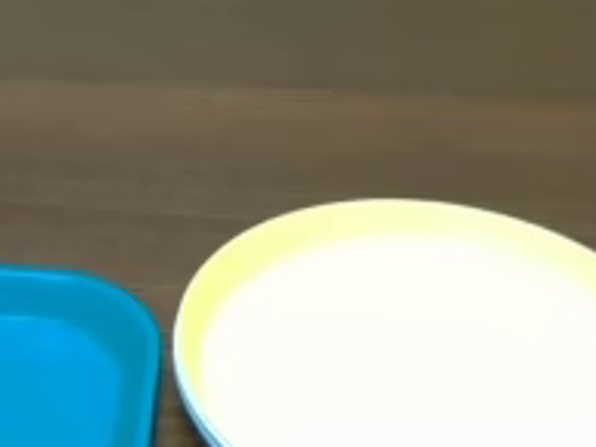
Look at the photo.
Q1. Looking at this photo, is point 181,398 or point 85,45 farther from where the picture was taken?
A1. point 85,45

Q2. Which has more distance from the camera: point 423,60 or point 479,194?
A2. point 423,60

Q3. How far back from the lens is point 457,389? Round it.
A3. about 38 centimetres

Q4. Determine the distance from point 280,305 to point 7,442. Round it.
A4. about 12 centimetres

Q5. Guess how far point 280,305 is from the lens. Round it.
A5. about 41 centimetres

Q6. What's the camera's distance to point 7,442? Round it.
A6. about 34 centimetres

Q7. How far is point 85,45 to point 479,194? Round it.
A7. about 26 centimetres

